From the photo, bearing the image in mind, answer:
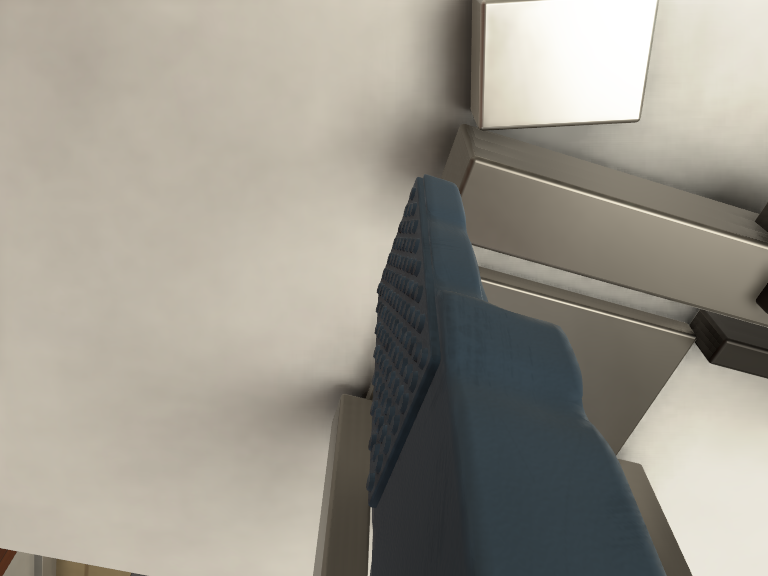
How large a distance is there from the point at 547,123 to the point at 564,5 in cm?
4.0

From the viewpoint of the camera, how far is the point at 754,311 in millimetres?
234

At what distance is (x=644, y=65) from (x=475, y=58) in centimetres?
5.9

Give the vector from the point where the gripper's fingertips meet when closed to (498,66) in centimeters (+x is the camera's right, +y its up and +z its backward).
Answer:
(3.8, 6.5, -7.1)

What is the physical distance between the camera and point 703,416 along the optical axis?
334 mm

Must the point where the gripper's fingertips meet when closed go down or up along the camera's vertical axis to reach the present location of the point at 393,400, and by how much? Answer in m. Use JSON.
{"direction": "down", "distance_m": 0.031}

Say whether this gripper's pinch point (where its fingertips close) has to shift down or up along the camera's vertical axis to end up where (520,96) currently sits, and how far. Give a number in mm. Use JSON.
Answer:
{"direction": "up", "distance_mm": 56}

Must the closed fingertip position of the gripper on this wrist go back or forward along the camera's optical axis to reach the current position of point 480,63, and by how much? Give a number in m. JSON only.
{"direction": "forward", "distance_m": 0.072}

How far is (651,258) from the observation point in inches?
8.78

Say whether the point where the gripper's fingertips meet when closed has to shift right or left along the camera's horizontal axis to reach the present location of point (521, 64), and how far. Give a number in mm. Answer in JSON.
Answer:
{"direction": "right", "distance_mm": 46}

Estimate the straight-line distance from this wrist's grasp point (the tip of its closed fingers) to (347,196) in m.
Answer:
0.131

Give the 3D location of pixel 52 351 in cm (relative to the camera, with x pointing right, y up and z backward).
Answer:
(-17.2, -3.3, -31.7)

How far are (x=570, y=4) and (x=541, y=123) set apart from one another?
0.132 feet

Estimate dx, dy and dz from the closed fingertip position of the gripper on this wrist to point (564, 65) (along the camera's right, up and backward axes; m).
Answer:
(0.061, 0.065, -0.071)

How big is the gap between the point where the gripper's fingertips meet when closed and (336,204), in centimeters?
13.3

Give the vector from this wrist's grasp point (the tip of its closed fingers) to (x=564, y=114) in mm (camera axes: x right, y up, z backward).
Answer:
(64, 51, -79)

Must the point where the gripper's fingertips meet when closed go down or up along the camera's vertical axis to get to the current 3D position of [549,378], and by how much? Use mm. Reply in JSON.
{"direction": "down", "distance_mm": 25}

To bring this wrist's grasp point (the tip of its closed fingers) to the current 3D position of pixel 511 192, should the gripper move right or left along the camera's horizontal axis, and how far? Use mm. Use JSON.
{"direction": "right", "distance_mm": 42}

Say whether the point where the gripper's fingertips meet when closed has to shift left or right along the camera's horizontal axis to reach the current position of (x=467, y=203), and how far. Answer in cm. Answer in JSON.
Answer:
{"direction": "right", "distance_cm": 2.7}

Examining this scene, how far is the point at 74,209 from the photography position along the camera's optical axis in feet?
0.906
